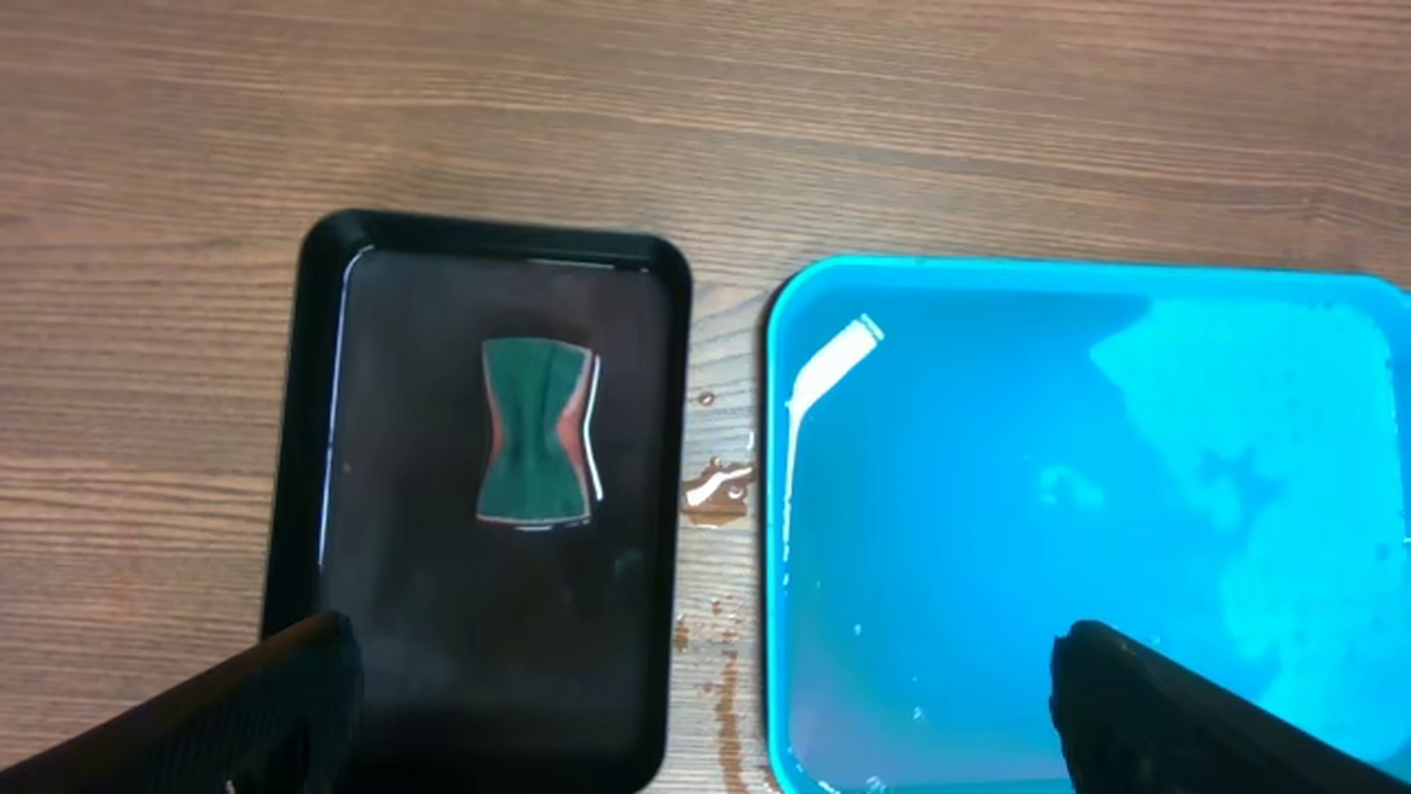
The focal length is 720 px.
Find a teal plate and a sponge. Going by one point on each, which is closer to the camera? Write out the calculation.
Teal plate: pixel (1081, 440), depth: about 41.4 cm
Sponge: pixel (541, 371), depth: about 35.2 cm
Depths: 35.2 < 41.4
Answer: sponge
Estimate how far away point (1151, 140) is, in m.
0.439
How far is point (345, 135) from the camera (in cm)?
38.0
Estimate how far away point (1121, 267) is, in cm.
41.8
